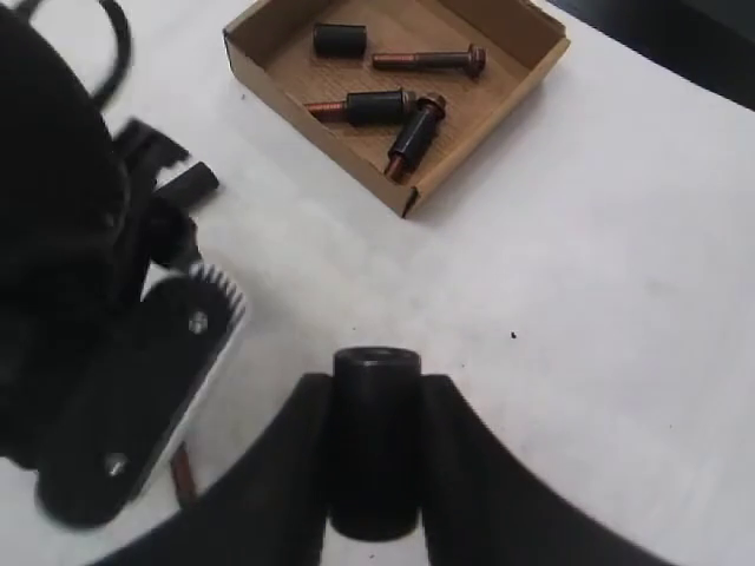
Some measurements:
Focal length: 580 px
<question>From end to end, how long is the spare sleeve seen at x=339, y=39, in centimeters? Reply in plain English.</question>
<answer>The longest visible dimension of the spare sleeve seen at x=339, y=39 is 3.4 centimeters.</answer>
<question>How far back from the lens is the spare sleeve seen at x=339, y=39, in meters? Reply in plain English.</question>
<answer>The spare sleeve seen at x=339, y=39 sits 0.378 meters from the camera.</answer>
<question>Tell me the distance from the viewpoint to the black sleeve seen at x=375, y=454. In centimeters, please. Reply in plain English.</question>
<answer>The z-distance from the camera to the black sleeve seen at x=375, y=454 is 10.5 centimeters.</answer>
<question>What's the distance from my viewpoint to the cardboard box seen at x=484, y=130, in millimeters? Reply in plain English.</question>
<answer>Relative to the camera, the cardboard box seen at x=484, y=130 sits at a depth of 332 millimeters.</answer>
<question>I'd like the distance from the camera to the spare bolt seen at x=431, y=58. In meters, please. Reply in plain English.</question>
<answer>Measured from the camera, the spare bolt seen at x=431, y=58 is 0.383 meters away.</answer>
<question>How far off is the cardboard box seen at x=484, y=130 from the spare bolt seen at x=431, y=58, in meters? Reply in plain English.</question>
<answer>Straight-line distance, the spare bolt seen at x=431, y=58 to the cardboard box seen at x=484, y=130: 0.082 meters.</answer>
